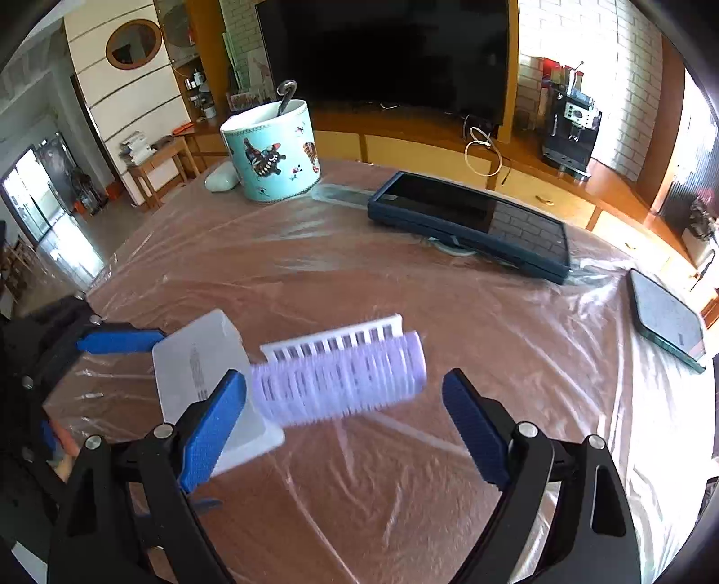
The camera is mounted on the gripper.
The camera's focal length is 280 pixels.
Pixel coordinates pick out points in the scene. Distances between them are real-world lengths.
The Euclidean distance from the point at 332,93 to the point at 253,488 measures 154.8 centimetres.
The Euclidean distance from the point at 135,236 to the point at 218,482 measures 29.1 centimetres.
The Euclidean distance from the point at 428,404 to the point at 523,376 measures 5.6 centimetres.
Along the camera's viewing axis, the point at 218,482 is 10.8 centimetres out.
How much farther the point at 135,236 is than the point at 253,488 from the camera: 14.6 centimetres.
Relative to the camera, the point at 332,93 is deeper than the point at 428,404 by 100.0 centimetres.
